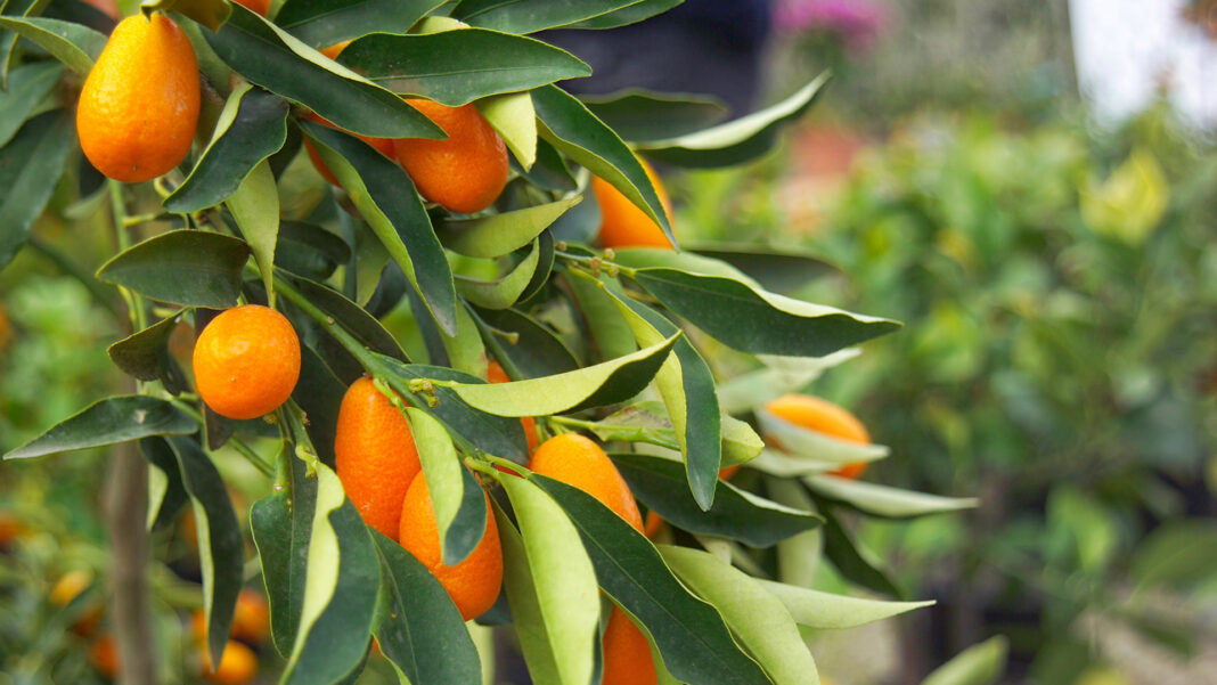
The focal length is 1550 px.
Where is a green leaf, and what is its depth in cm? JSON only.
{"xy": [758, 314], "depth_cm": 38.0}
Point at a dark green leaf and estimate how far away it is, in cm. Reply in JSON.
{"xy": [460, 65], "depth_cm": 35.0}
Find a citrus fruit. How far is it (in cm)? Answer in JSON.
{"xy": [140, 100], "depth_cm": 33.8}
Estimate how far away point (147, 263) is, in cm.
33.7
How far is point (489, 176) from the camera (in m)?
0.359
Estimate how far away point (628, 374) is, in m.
0.327
